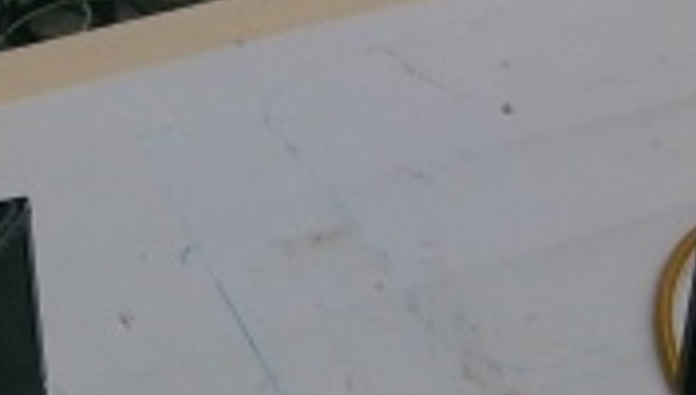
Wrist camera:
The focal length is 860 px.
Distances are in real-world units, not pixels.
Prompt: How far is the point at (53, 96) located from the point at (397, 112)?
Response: about 147 mm

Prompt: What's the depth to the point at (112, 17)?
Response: about 1620 mm

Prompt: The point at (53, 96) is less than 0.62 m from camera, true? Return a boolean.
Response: true

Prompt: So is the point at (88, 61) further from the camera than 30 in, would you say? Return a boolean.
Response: false

